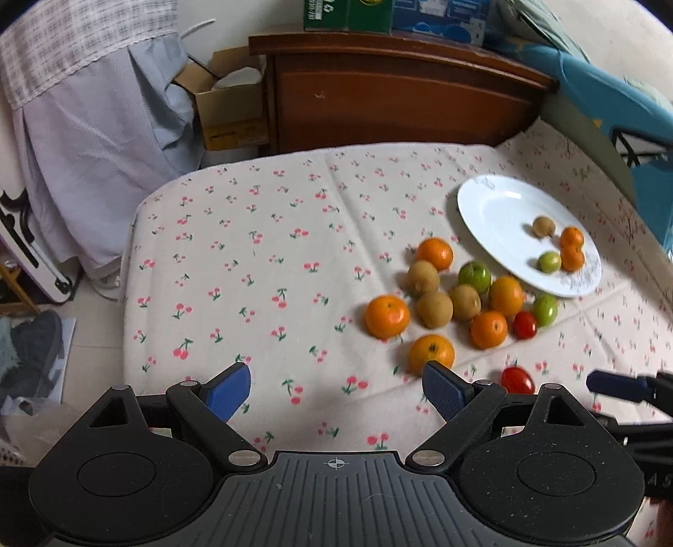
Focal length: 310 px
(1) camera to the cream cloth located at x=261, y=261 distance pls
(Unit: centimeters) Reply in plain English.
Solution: Looking through the camera, the cream cloth located at x=261, y=261 is about 27 centimeters away.
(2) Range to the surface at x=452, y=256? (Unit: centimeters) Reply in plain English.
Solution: The depth of the surface at x=452, y=256 is 27 centimeters.
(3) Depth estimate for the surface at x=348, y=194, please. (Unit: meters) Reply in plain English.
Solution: The surface at x=348, y=194 appears at a camera distance of 0.34 meters.
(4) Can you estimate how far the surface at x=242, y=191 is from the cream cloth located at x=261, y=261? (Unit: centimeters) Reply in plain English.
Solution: Straight-line distance, the cream cloth located at x=261, y=261 to the surface at x=242, y=191: 11 centimeters.
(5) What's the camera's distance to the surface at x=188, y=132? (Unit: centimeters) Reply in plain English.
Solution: The distance from the camera to the surface at x=188, y=132 is 51 centimeters.
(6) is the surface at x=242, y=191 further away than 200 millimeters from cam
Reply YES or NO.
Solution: YES
